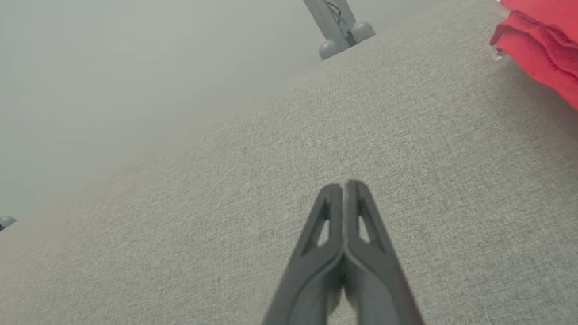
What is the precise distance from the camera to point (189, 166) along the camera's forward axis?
0.398 meters

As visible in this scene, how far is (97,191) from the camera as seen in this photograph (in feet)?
1.632

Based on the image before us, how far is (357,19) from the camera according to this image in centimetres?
73.8

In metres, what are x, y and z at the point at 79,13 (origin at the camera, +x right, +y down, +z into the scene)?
(-0.371, -0.265, 0.743)

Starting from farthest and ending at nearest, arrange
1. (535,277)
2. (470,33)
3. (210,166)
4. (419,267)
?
(210,166) > (470,33) > (419,267) > (535,277)

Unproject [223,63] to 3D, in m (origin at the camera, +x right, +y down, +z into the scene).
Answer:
(-0.127, -0.195, 0.798)

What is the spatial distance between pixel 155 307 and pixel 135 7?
617 millimetres

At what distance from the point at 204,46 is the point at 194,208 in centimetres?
51.8

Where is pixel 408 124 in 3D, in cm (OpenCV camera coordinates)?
(8.2, -2.6, 26.2)

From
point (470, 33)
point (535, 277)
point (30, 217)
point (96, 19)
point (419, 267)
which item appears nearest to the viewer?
point (535, 277)

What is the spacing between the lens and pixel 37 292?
1.260ft

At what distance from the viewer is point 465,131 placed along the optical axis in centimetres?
23.0

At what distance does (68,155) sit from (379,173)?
2.986 feet

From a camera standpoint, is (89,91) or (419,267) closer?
(419,267)

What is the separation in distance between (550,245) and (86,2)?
2.639ft

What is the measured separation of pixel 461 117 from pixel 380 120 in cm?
6.0

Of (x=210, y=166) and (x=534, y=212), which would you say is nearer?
(x=534, y=212)

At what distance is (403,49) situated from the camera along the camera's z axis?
0.346 meters

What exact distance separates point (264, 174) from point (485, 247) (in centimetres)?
17.8

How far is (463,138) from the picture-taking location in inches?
8.93

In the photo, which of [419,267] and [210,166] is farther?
[210,166]

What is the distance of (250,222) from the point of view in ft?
0.922

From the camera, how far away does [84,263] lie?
1.216 ft
